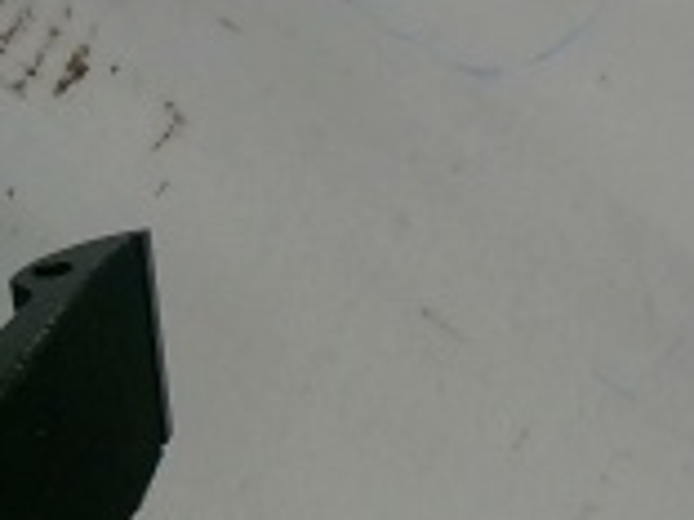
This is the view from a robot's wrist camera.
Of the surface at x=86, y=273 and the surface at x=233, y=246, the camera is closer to the surface at x=86, y=273.
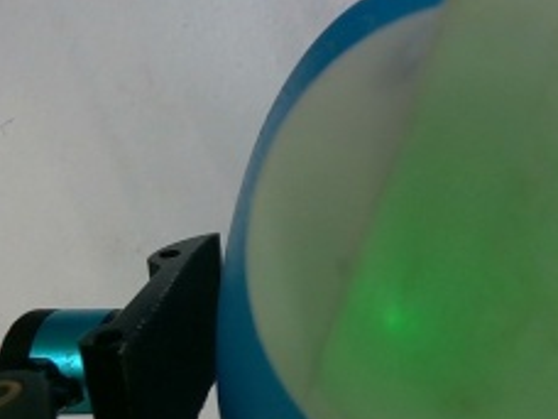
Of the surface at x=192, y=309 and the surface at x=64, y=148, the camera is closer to the surface at x=192, y=309.
